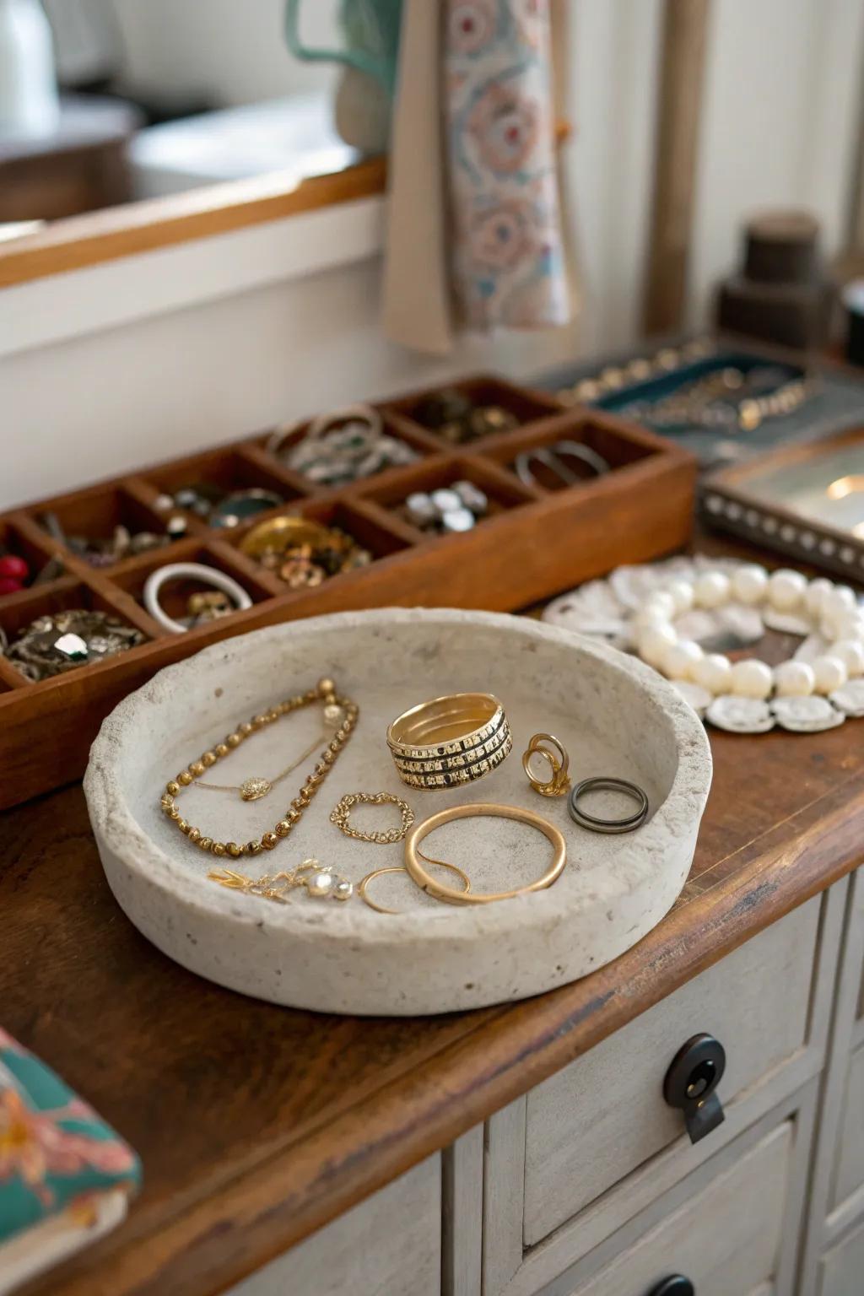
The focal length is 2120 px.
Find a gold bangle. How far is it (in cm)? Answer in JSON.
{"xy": [479, 812], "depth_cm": 81.6}
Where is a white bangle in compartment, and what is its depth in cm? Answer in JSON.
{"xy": [191, 575], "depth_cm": 93.0}
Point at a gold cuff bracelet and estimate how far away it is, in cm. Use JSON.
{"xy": [450, 740], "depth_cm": 84.6}
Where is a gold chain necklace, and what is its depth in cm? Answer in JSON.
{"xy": [236, 737], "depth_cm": 85.8}
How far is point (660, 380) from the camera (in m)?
1.190
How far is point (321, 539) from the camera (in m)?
0.958
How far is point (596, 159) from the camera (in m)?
1.238
